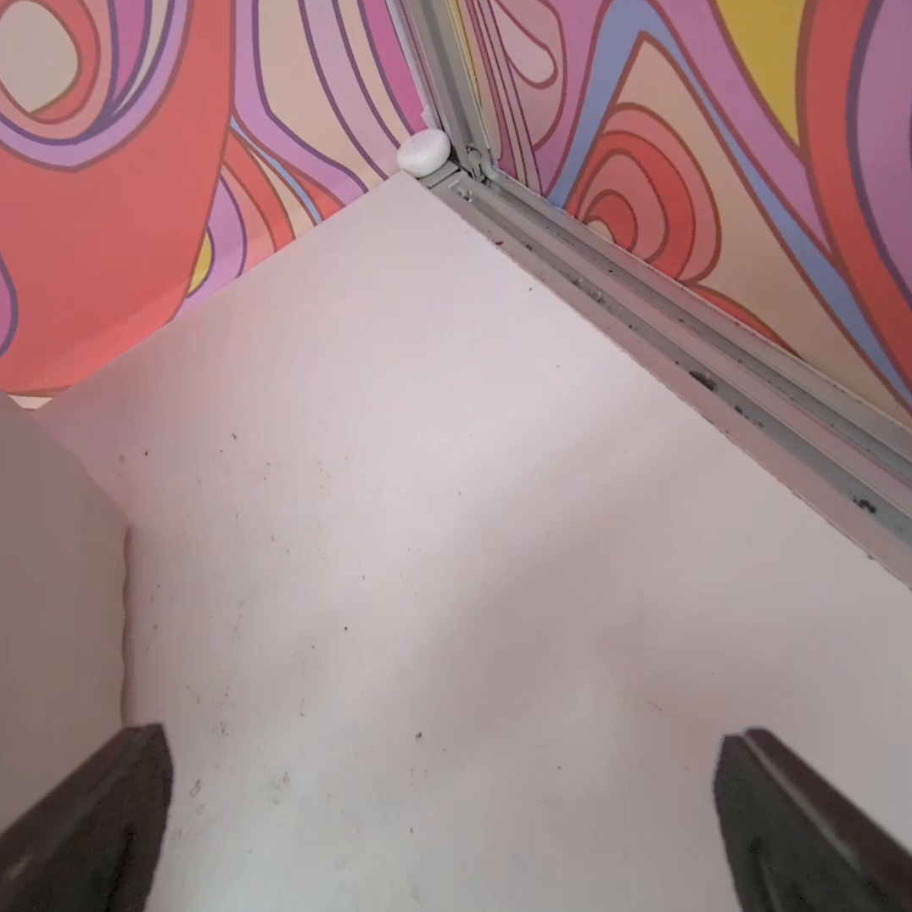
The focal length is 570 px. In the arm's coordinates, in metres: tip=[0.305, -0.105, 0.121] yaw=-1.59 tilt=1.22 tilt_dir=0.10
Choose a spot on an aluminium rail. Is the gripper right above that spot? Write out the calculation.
Aluminium rail: at (902, 459)
Spot straight below the gripper: (571, 867)
Offset right in the image ~ 0.155 m
Offset up in the image ~ 0.133 m
Image right, in the arm's axes = (cos(yaw), sin(yaw)) = (cos(-1.59), sin(-1.59)) = (-0.019, -1.000)
Image up, in the arm's axes = (-sin(yaw), cos(yaw)) = (1.000, -0.019)
Move = offset right * image right + offset up * image up = 0.155 * (-0.019, -1.000) + 0.133 * (1.000, -0.019) = (0.130, -0.158) m
New position = tip + move = (0.305, -0.105) + (0.130, -0.158) = (0.435, -0.263) m
Length of the move = sqrt(0.130**2 + (-0.158)**2) = 0.205 m
Lined up (within 0.02 m)? 0.205 >= 0.02, so no
